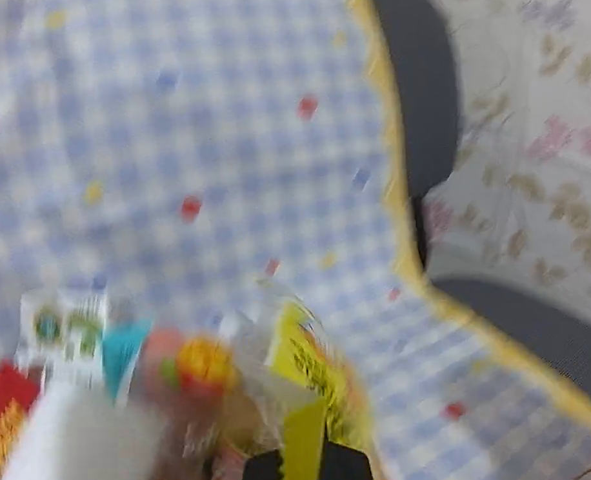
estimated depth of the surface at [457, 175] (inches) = 20.9
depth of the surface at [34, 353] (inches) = 8.0
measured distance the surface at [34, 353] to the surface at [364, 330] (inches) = 10.3
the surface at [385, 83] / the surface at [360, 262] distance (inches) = 6.9
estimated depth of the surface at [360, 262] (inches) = 14.8
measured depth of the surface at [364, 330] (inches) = 13.2
